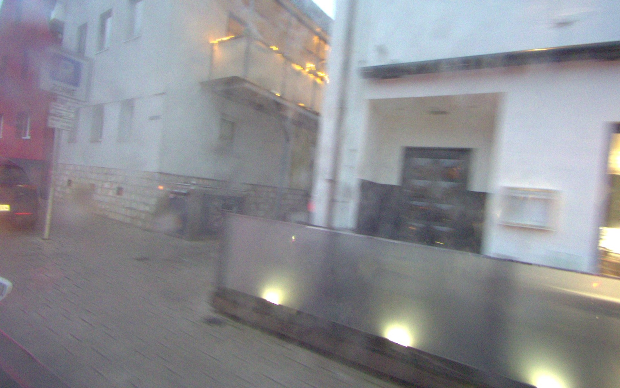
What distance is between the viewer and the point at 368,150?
17.6ft

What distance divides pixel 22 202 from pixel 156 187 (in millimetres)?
2576

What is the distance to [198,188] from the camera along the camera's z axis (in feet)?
29.6

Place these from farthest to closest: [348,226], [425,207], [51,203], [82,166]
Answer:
[51,203], [82,166], [425,207], [348,226]

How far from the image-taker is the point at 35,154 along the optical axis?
13433mm

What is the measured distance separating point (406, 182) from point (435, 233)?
1.03 metres

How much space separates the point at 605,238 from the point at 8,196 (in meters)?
9.84

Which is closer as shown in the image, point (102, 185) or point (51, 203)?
point (102, 185)

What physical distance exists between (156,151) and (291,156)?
513 cm

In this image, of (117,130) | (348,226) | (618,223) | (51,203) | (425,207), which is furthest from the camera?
(51,203)

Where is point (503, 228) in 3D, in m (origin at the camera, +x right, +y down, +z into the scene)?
(2.53, 0.32, 4.20)

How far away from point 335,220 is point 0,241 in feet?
21.0

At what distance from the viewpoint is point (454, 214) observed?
5.51 m

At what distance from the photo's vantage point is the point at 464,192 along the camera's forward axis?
5.49 metres

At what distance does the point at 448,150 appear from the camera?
555 centimetres

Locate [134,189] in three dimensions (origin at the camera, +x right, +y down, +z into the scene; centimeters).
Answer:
(-483, -34, 872)

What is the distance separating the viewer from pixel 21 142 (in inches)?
562

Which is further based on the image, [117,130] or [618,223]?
[117,130]

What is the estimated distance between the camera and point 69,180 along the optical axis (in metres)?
11.6

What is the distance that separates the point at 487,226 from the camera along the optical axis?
173 inches

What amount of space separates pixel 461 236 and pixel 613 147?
7.50 feet

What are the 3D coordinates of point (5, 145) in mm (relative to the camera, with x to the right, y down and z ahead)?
(-14665, -2628, 15265)

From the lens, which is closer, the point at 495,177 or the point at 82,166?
the point at 495,177
